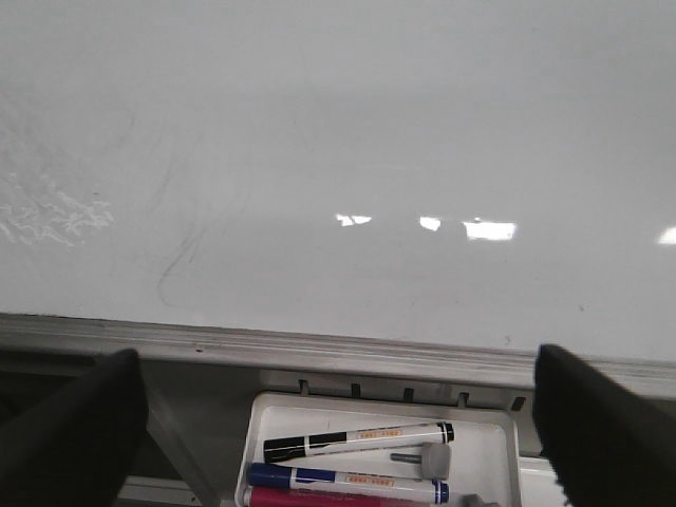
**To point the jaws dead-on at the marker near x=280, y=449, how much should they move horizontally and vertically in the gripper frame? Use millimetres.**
44 mm left, 213 mm down

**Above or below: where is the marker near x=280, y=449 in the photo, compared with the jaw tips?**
below

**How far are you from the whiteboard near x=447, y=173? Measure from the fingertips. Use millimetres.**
158 mm

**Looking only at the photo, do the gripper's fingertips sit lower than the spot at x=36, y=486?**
no

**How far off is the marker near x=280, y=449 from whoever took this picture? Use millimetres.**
392 mm

